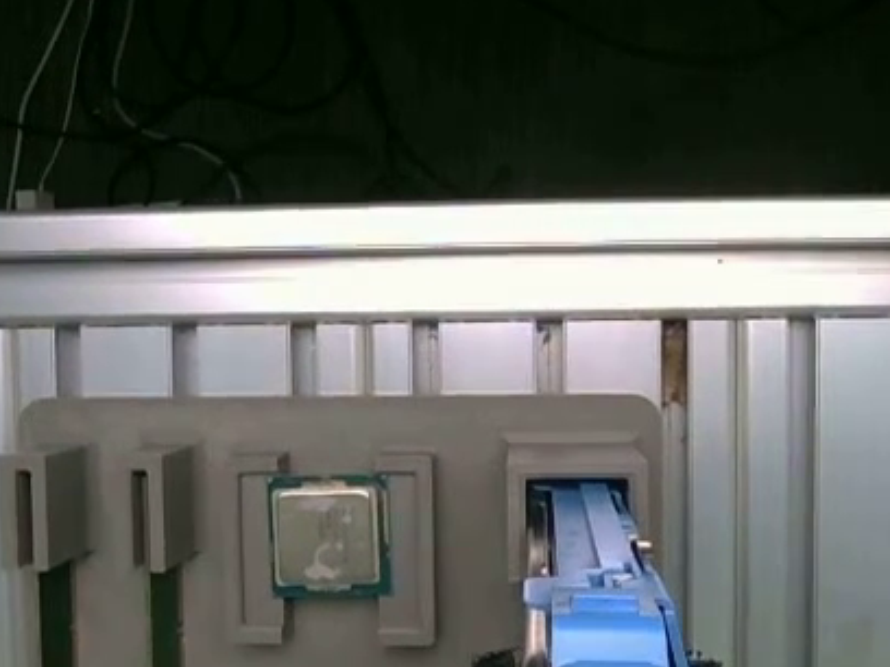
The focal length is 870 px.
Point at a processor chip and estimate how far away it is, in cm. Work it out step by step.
Location: (326, 522)
Opposite edges: (327, 479), (330, 594)
Apparent span = √((330 − 327)² + (594 − 479)²) = 115 px
Physical span ≈ 3.6 cm
Depth = focal length × physical span / apparent span = 870 × 3.6 / 115 = 27.2 cm
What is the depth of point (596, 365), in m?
0.276
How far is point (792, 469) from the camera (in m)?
0.275
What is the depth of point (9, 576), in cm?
28.6
